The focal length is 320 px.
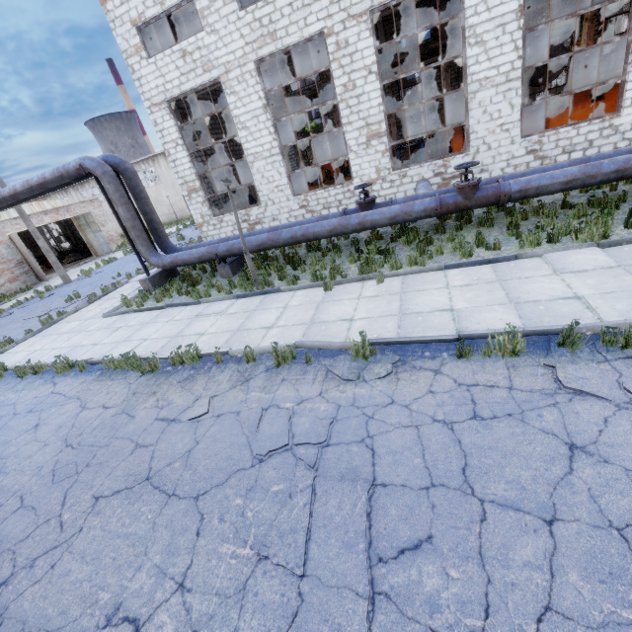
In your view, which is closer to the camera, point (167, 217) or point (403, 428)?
point (403, 428)

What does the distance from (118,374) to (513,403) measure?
7.94 meters

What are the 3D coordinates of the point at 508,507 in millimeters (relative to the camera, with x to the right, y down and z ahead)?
(1794, 1785, 2951)

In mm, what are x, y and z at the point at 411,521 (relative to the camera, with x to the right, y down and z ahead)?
(922, 1993, 3059)

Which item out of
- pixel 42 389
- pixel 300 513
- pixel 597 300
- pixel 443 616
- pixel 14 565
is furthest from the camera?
pixel 42 389

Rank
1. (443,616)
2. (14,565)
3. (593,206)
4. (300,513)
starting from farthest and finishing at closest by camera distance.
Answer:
(593,206) > (14,565) > (300,513) > (443,616)

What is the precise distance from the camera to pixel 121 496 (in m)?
4.27

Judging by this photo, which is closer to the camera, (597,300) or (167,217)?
(597,300)

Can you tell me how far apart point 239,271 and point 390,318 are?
7.85 metres

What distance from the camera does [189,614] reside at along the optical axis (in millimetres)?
2873

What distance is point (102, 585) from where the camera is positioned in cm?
331

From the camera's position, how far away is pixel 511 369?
14.4 ft

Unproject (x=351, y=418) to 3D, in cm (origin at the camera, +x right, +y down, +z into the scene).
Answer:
(49, 142, 440)

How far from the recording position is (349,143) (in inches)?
504

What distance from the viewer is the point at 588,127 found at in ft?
35.1

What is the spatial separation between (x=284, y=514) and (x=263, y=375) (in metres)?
2.74

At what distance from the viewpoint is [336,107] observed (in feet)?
88.7

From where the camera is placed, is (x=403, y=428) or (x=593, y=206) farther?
(x=593, y=206)

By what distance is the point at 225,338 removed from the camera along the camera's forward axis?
767cm

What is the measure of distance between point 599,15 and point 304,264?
28747 millimetres

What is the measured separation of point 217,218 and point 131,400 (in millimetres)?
11807

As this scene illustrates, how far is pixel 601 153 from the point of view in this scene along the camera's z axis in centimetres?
847

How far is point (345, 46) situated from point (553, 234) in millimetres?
9734
